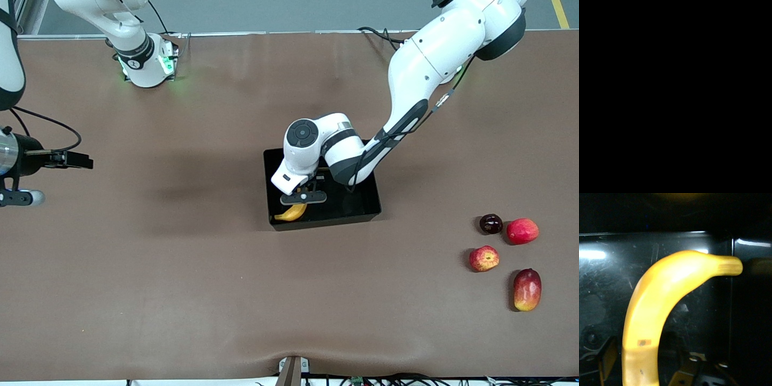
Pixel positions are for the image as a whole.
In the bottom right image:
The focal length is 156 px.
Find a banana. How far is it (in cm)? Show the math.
Pixel: (658, 297)
Edges: (622, 369), (707, 253)
Size in pixels = sqrt((707 - 622)**2 + (369 - 253)**2) = 144 px
Real size ~ 12.2 cm
Depth = focal length * real size / size in pixels = 156 * 12.2 / 144 = 13.2 cm
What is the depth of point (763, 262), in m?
0.119
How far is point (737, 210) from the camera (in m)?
0.113
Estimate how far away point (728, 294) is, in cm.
16.2
